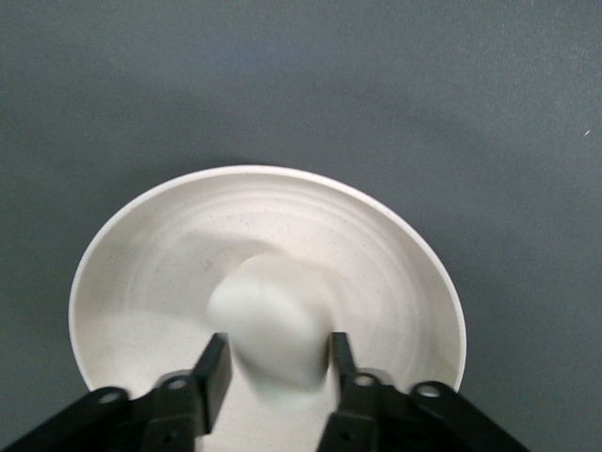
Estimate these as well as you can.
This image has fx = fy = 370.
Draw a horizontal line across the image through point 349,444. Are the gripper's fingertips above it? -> Yep
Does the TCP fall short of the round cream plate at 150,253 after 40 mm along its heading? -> Nope
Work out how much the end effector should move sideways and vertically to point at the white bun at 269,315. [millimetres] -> 5 mm to the left, 23 mm up
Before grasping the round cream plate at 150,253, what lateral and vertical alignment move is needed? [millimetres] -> 67 mm to the left, 49 mm up
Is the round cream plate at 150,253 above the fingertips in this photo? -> Yep
